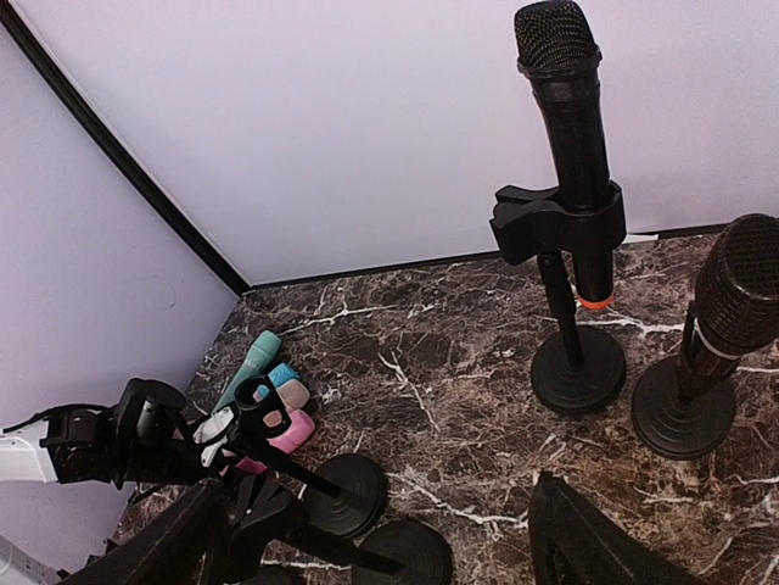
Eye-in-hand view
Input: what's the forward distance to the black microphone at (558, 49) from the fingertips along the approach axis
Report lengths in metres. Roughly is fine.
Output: 0.15
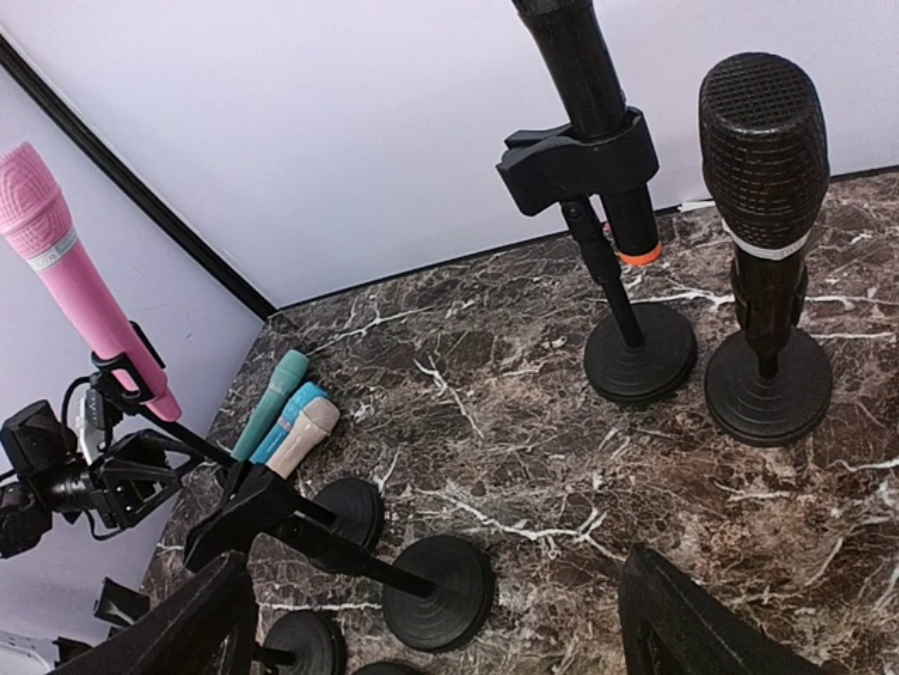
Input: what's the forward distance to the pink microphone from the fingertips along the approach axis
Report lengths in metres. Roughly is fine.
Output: 0.14
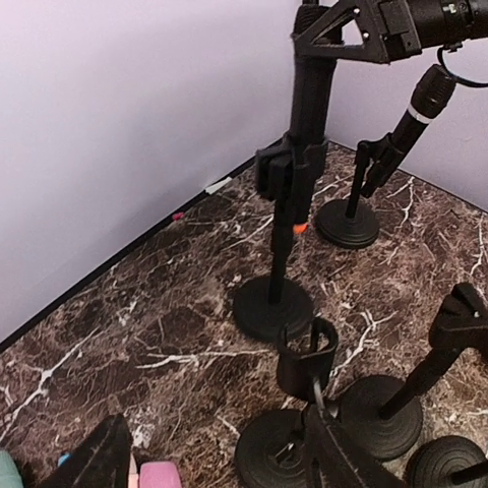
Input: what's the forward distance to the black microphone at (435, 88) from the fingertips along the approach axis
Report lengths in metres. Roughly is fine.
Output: 0.30
